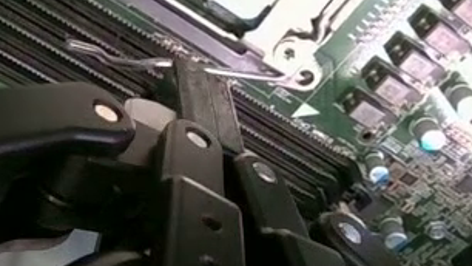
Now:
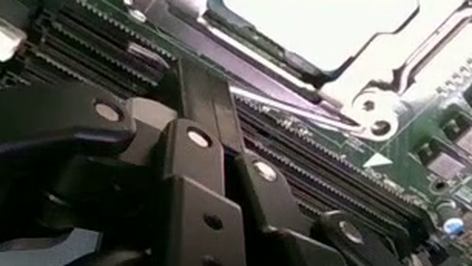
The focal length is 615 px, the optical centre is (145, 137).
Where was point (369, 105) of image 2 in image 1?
[289, 54]
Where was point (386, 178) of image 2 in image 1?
[315, 129]
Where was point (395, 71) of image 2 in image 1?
[313, 21]
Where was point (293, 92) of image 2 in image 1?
[218, 41]
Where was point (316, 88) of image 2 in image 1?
[239, 38]
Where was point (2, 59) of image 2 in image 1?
out of view
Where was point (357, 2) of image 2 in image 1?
out of view
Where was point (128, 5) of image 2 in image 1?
out of view
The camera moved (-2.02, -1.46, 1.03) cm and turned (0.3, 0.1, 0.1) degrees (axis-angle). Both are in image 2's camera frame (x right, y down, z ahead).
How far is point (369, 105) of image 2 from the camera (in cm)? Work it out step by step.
Match in image 1: (289, 54)
Lens distortion: small
Corrected for the turn = (289, 54) rotated by (-0.3, -0.1, -0.1) degrees = (288, 57)
Disparity in x = 288 − 369 = -81 px
Pixels from centre = 288 − 145 = 143 px
Depth = (focal length × move right − pixels from centre × move ahead) ÷ disparity = (615 × (-2.02) − 143 × 1.03) ÷ (-81) = (-1242.3 − 147.29) ÷ (-81) = -1389.59 ÷ (-81) = 17.2 cm
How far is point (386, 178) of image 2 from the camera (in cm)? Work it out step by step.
Match in image 1: (315, 129)
Lens distortion: small
Corrected for the turn = (315, 129) rotated by (-0.3, -0.1, -0.1) degrees = (314, 132)
Disparity in x = 314 − 386 = -72 px
Pixels from centre = 314 − 145 = 169 px
Depth = (focal length × move right − pixels from centre × move ahead) ÷ disparity = (615 × (-2.02) − 169 × 1.03) ÷ (-72) = (-1242.3 − 174.07) ÷ (-72) = -1416.37 ÷ (-72) = 19.7 cm
